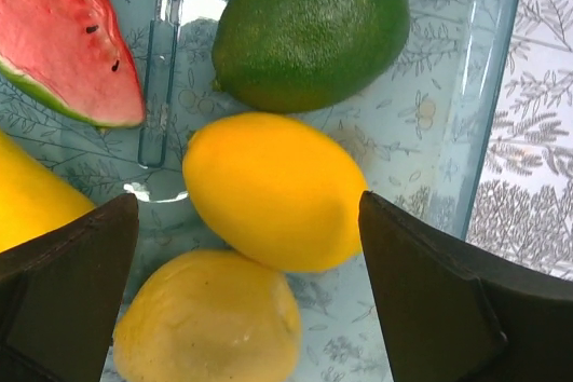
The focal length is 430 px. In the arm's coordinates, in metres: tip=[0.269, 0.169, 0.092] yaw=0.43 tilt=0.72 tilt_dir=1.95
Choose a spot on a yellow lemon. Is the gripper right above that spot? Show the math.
Yellow lemon: at (271, 183)
Where the gripper would land: (246, 190)
Error right in the image ≈ 0.009 m
Error up in the image ≈ 0.003 m
Image right, in the arm's axes = (cos(yaw), sin(yaw)) = (cos(0.43), sin(0.43)) = (0.909, 0.417)
Image up, in the arm's axes = (-sin(yaw), cos(yaw)) = (-0.417, 0.909)
Move = error right × image right + error up × image up = 0.009 × (0.909, 0.417) + 0.003 × (-0.417, 0.909) = (0.007, 0.006) m
Target = tip + move = (0.269, 0.169) + (0.007, 0.006) = (0.276, 0.175) m
Distance to move = √(0.007² + 0.006²) = 0.009 m
Lined up (within 0.02 m)? 0.009 < 0.02, so yes
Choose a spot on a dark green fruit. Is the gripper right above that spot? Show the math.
Dark green fruit: at (314, 25)
Where the gripper would land: (246, 190)
Error right in the image ≈ 0.025 m
Error up in the image ≈ 0.062 m
Image right, in the arm's axes = (cos(yaw), sin(yaw)) = (cos(0.43), sin(0.43)) = (0.909, 0.417)
Image up, in the arm's axes = (-sin(yaw), cos(yaw)) = (-0.417, 0.909)
Move = error right × image right + error up × image up = 0.025 × (0.909, 0.417) + 0.062 × (-0.417, 0.909) = (-0.003, 0.067) m
Target = tip + move = (0.269, 0.169) + (-0.003, 0.067) = (0.266, 0.236) m
Distance to move = √((-0.003)² + 0.067²) = 0.067 m
Lined up (within 0.02 m)? 0.067 ≥ 0.02, so no
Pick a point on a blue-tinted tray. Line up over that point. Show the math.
Blue-tinted tray: at (415, 127)
Where the gripper would land: (246, 190)
Error right in the image ≈ 0.094 m
Error up in the image ≈ 0.017 m
Image right, in the arm's axes = (cos(yaw), sin(yaw)) = (cos(0.43), sin(0.43)) = (0.909, 0.417)
Image up, in the arm's axes = (-sin(yaw), cos(yaw)) = (-0.417, 0.909)
Move = error right × image right + error up × image up = 0.094 × (0.909, 0.417) + 0.017 × (-0.417, 0.909) = (0.078, 0.055) m
Target = tip + move = (0.269, 0.169) + (0.078, 0.055) = (0.347, 0.224) m
Distance to move = √(0.078² + 0.055²) = 0.095 m
Lined up already (within 0.02 m)? 0.095 ≥ 0.02, so no
